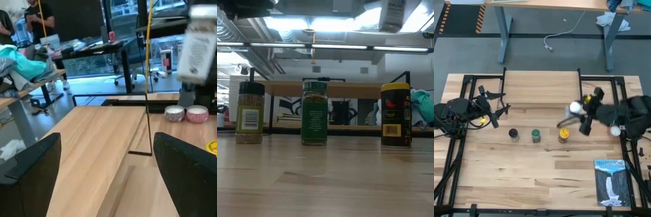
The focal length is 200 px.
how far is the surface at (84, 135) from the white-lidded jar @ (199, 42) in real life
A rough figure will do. 27 centimeters
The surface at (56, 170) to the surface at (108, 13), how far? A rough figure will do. 313 centimeters
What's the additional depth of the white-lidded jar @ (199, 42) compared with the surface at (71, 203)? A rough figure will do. 4 centimeters
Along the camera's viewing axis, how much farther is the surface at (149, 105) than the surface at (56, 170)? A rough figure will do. 71 centimeters
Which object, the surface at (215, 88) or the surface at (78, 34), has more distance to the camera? The surface at (78, 34)
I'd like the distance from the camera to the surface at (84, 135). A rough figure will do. 41 centimeters
